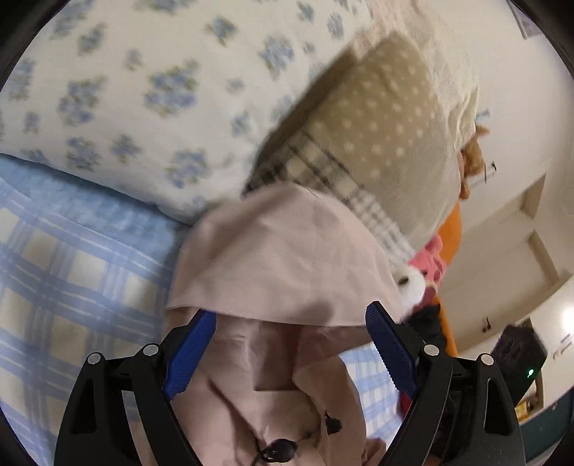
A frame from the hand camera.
1. How far apart are the surface at <238, 126> and the surface at <414, 174> in real space, point to point? [inches] Just the number.
8.7
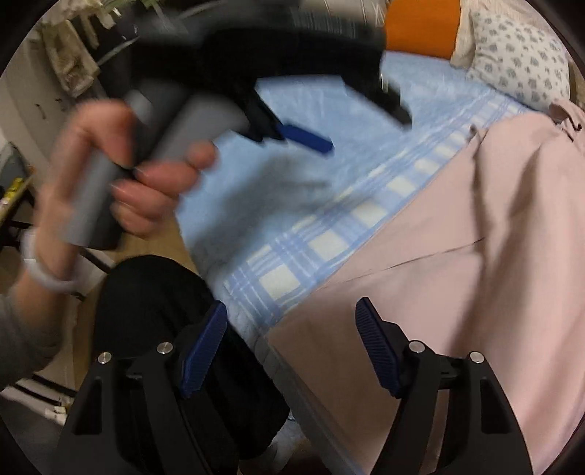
2. How far apart are the surface at <188, 91> and the surface at <339, 152> in real space, point to point? [inches] Just the number.
9.4
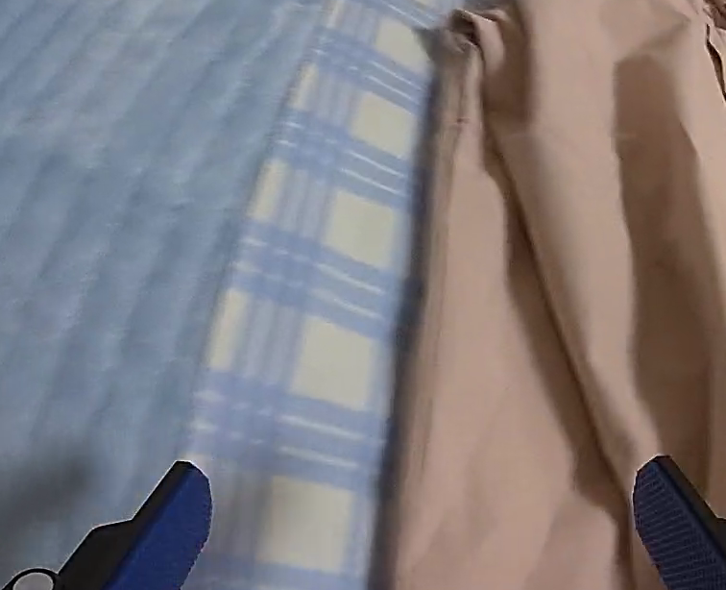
3. How far apart are the surface at <142, 242> and the surface at <613, 147> in real space, point to point? [inches] Just the number.
9.6
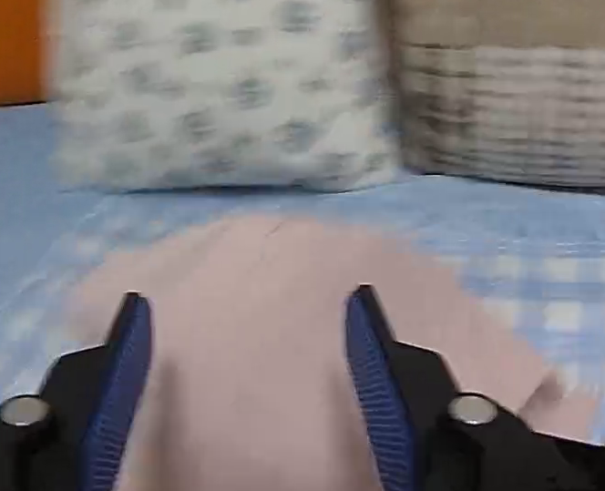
4. How far apart are the surface at <361, 88> and the surface at <558, 71> in real space, point to point? [inches] Just the number.
7.6
